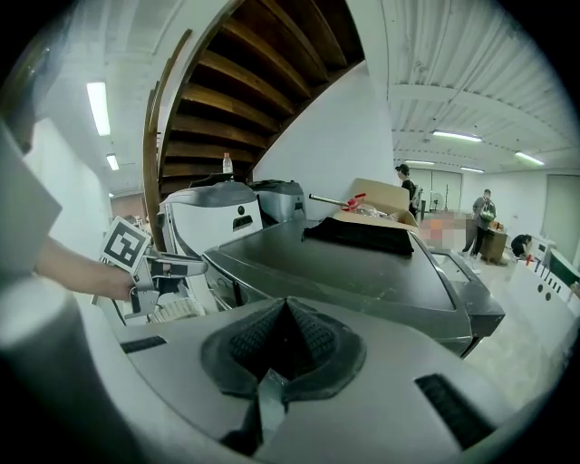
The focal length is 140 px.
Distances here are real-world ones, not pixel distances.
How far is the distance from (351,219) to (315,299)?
56.8 centimetres

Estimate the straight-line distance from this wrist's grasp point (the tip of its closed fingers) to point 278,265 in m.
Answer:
0.18

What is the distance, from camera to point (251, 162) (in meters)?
1.79

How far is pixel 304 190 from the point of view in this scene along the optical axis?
161.9 cm

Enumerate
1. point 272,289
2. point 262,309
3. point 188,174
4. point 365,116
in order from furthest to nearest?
point 188,174 > point 365,116 > point 272,289 > point 262,309

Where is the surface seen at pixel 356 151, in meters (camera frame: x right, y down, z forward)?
(0.699, -0.823, 1.232)

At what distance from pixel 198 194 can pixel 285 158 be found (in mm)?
1320

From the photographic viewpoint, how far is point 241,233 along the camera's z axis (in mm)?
752

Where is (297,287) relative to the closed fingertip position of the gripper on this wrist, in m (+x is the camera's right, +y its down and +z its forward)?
(0.020, 0.041, 0.109)

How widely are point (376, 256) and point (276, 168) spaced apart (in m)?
1.70

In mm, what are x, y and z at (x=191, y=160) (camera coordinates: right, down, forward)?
(-1088, -776, 1238)

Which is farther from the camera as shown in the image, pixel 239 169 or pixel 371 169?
pixel 239 169

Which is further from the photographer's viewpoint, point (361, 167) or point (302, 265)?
point (361, 167)

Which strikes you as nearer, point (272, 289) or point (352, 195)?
point (272, 289)

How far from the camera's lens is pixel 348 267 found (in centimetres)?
26.4

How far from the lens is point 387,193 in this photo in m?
1.12

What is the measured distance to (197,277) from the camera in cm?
63.6

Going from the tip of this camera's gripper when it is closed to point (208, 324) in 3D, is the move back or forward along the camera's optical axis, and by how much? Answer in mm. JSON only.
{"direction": "back", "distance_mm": 44}

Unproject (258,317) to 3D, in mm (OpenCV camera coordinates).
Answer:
(-19, 55, 77)

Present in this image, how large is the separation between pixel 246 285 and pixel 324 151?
157.3 cm

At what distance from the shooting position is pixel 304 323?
82mm

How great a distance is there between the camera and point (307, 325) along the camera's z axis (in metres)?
0.08

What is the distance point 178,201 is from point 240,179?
157.6cm

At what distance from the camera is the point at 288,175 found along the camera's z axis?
1.66 metres

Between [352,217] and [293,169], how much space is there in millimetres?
1163

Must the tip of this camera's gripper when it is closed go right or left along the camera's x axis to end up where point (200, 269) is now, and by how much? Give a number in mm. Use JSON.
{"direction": "left", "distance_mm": 166}

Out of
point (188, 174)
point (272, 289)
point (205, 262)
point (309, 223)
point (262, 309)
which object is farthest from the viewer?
point (188, 174)
